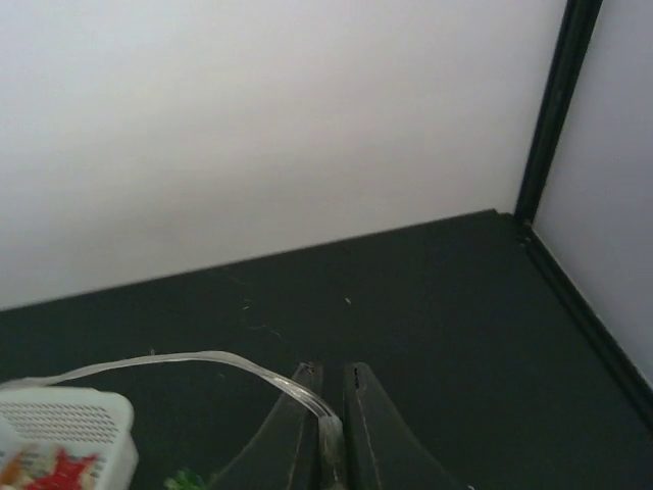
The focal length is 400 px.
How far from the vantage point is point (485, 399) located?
0.515 metres

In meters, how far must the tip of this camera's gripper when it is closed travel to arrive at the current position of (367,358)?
0.498

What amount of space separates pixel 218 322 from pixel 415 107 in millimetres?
462

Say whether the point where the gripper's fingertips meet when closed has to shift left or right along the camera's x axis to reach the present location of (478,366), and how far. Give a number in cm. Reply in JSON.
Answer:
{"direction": "right", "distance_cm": 21.1}

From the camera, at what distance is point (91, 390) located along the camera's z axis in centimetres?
49.1

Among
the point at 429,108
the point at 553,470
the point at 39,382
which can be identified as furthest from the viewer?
the point at 39,382

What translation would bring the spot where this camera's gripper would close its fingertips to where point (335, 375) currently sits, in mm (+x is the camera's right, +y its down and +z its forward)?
(15, 150, 474)

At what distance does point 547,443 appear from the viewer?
1.537 ft

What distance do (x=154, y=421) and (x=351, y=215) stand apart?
1.477 ft

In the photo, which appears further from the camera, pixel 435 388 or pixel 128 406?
pixel 435 388

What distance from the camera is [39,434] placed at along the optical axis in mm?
546

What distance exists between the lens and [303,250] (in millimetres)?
753

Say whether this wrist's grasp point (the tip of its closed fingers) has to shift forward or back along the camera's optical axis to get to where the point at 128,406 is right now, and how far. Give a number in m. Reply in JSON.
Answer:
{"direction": "forward", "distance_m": 0.376}

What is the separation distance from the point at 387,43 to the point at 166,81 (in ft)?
0.958

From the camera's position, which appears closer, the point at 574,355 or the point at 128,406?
the point at 128,406

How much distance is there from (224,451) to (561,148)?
26.46 inches

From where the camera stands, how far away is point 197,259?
0.750m

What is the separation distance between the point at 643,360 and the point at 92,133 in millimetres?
828

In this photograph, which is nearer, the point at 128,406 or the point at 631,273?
the point at 128,406

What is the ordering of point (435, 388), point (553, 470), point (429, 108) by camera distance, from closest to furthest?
point (553, 470), point (435, 388), point (429, 108)

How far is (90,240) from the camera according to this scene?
0.685 meters

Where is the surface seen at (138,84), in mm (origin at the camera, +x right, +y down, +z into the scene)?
(-240, -211, 515)

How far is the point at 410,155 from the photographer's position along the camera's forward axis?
64.9 centimetres

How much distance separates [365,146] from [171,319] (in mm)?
437

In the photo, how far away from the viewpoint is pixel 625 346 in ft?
1.877

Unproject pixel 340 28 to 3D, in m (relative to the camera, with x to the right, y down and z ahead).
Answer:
(0.023, -0.275, 0.500)

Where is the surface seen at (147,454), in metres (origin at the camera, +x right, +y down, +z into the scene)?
(-0.236, 0.281, 0.533)
